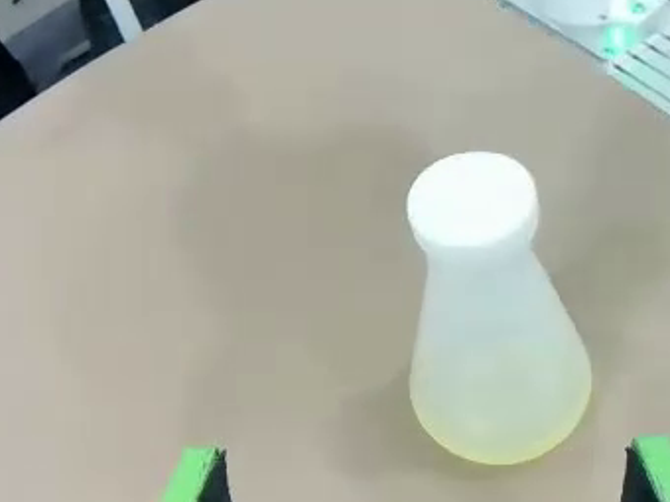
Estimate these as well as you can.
(1) Is the flask at pixel (493, 327) more distant from the camera than 10 cm? True or false?
Solution: true
(2) Of the two, the spot at (416, 136) and the spot at (605, 191), which is closest to the camera?
Solution: the spot at (605, 191)
(3) Which is nearer to the camera, would you say: the spot at (335, 282) or the spot at (617, 28)?
Solution: the spot at (335, 282)
(4) How far away from the viewer does the spot at (357, 46) sit? A rough figure will do.
Solution: 66 cm
(5) How far are the flask at pixel (493, 327) and the spot at (335, 282) from each other? A rough figure will do.
Solution: 20 cm
(6) Checking: how far is the spot at (605, 191) from the spot at (617, 28)? A rough figure will do.
Solution: 40 cm
(7) Depth of the spot at (282, 282) from the viewer? A rough figure will do.
Solution: 50 cm
